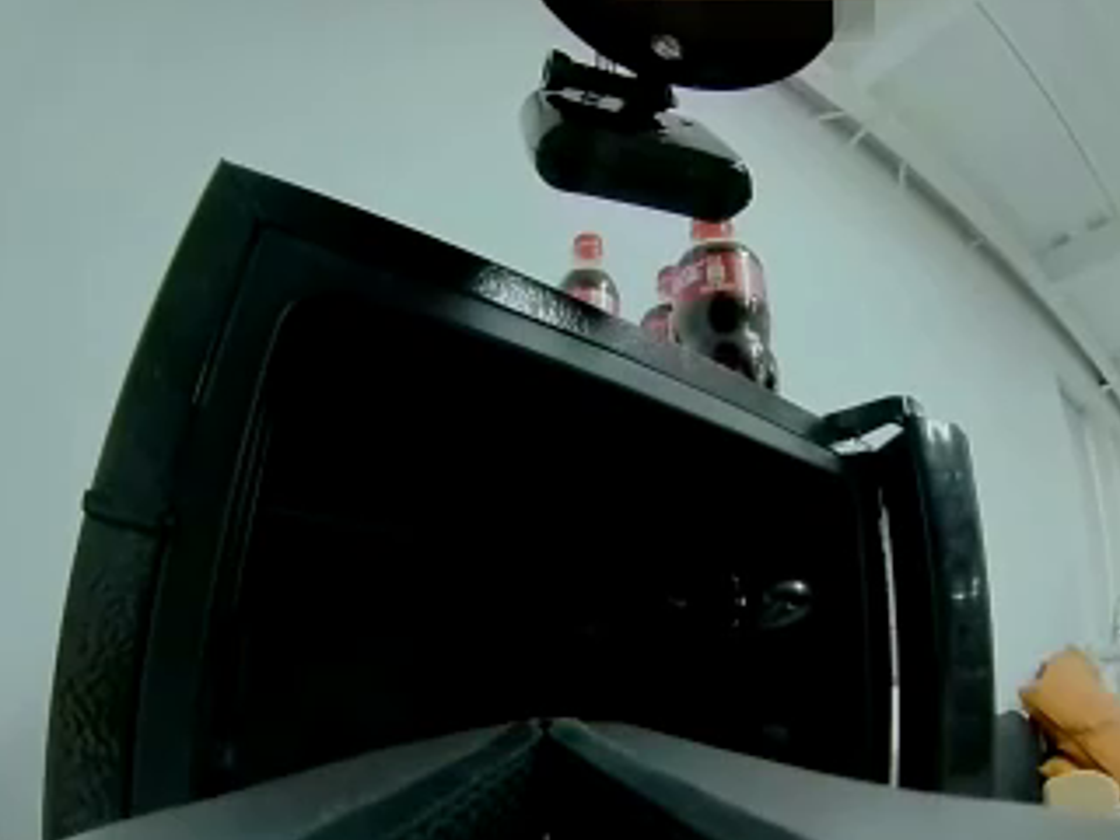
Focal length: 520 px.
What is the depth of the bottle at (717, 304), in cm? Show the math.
Real span ≈ 5.7 cm
Edges: (673, 304), (768, 304)
Span in pixels = 768 - 673 = 95 px
Depth = focal length · real span / span in pixels = 520 · 5.7 / 95 = 31.2 cm
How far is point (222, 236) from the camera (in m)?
0.131
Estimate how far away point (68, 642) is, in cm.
9.2
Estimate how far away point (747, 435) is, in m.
0.235
